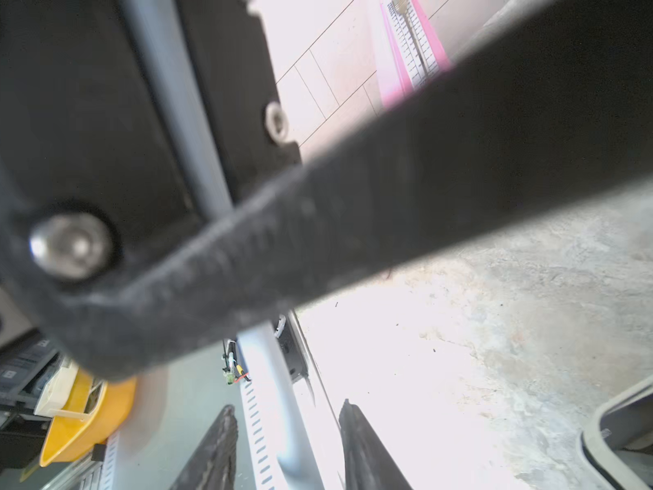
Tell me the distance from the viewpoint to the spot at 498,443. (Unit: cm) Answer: 25.3 cm
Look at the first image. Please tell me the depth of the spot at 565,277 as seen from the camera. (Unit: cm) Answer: 29.8 cm
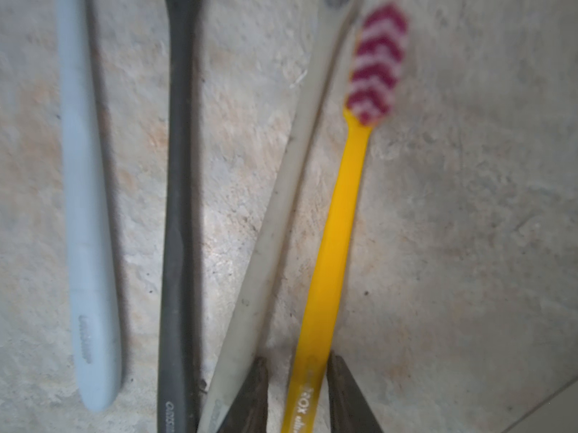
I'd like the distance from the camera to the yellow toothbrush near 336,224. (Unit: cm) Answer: 8.1 cm
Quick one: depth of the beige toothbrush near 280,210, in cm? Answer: 8.4 cm
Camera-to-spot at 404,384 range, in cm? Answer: 9.6 cm
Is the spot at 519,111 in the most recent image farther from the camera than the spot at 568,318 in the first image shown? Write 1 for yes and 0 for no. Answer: 0
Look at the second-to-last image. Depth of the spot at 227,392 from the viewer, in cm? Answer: 42.8 cm
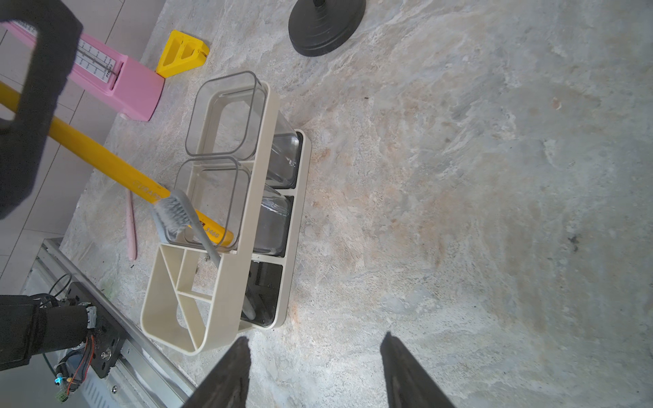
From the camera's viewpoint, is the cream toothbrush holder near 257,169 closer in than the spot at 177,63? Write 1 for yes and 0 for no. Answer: 1
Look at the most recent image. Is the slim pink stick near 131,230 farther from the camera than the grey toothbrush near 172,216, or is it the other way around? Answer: the slim pink stick
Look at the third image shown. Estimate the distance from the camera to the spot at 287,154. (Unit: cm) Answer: 27.6 cm
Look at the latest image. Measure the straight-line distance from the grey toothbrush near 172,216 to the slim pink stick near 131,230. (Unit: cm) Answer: 35.2 cm
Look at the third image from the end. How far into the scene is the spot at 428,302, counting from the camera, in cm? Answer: 34.8 cm
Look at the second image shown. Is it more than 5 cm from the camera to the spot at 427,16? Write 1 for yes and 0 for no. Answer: 1
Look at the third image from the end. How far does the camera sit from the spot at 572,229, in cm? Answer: 31.8 cm
